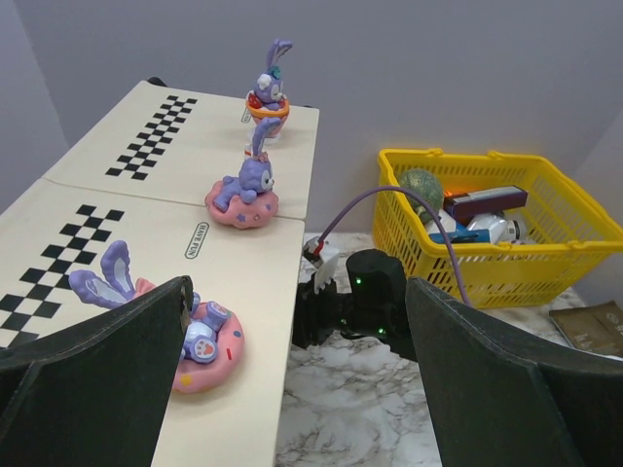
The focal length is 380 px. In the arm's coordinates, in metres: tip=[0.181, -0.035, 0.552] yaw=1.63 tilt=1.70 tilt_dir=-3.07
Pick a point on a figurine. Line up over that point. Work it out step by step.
Figurine: at (267, 101)
Spot straight below the gripper: (275, 412)
Error right in the image ≈ -0.035 m
Error up in the image ≈ 0.301 m
Image right, in the arm's axes = (cos(yaw), sin(yaw)) = (cos(1.63), sin(1.63)) = (-0.059, 0.998)
Image up, in the arm's axes = (-sin(yaw), cos(yaw)) = (-0.998, -0.059)
Move = error right × image right + error up × image up = -0.035 × (-0.059, 0.998) + 0.301 × (-0.998, -0.059) = (-0.298, -0.053) m
Goal = tip + move = (0.181, -0.035) + (-0.298, -0.053) = (-0.117, -0.088) m
Length of the move = √((-0.298)² + (-0.053)²) = 0.303 m
Lined up before moving (within 0.02 m)? 0.303 ≥ 0.02, so no
